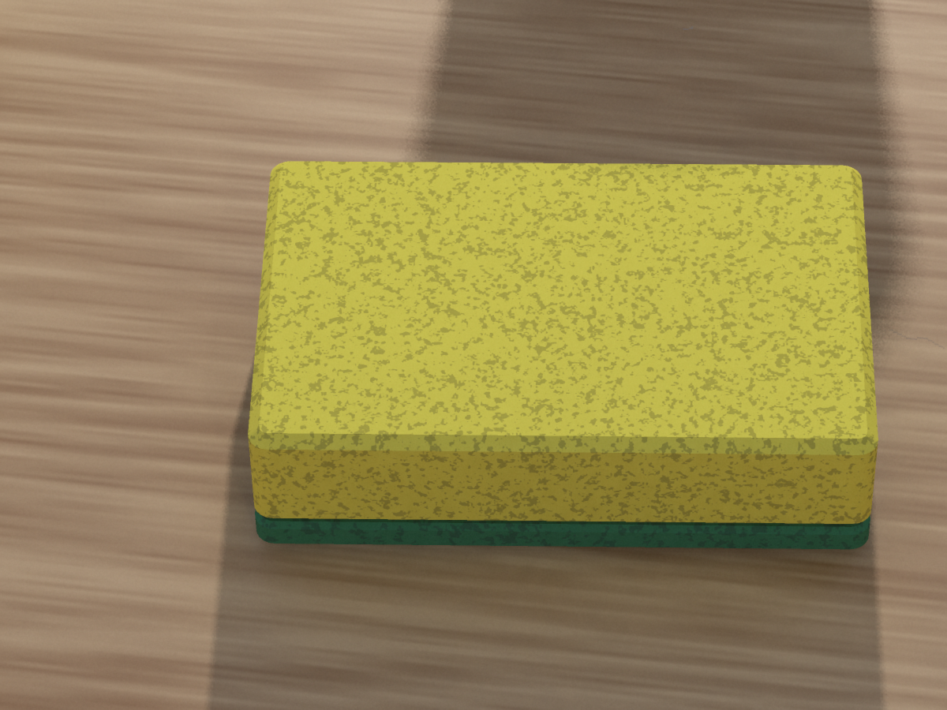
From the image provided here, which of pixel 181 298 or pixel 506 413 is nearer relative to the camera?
pixel 506 413

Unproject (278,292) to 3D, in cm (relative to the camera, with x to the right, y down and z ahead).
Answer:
(-3.5, -1.1, 67.5)

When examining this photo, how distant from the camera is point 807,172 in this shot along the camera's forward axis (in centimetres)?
69.3

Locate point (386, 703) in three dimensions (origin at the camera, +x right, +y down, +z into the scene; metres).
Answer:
(-0.015, 0.060, 0.648)

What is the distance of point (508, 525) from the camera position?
667 millimetres

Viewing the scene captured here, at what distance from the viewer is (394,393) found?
65.8cm

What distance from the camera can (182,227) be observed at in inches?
28.58

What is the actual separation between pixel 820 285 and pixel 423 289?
2.78 inches

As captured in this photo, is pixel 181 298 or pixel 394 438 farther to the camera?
pixel 181 298

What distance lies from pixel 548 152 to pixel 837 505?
0.114 metres

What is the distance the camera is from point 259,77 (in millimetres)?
754

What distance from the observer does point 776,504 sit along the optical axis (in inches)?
25.98

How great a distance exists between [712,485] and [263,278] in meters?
0.090

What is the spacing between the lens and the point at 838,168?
0.694 metres

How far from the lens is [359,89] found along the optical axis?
0.751m

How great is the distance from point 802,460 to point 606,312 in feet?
0.152
